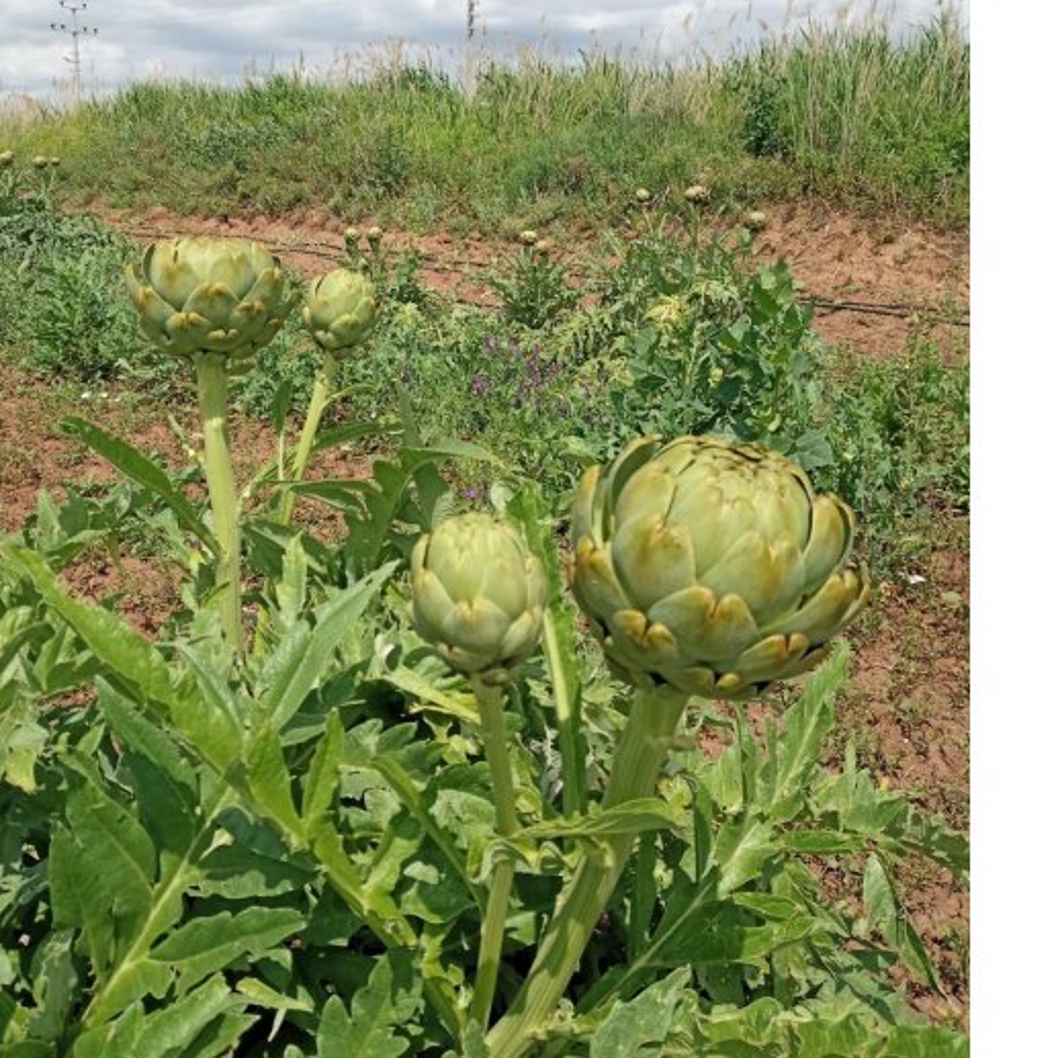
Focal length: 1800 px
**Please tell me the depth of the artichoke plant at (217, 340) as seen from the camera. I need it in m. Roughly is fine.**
1.08 m

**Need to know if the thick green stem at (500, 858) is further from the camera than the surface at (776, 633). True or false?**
True

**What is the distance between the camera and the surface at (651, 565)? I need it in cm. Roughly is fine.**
72 cm

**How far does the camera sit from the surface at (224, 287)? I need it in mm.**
1064 mm

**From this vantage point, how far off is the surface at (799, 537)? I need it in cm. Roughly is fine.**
73 cm

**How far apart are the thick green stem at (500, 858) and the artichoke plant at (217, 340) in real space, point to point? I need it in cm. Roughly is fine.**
38 cm

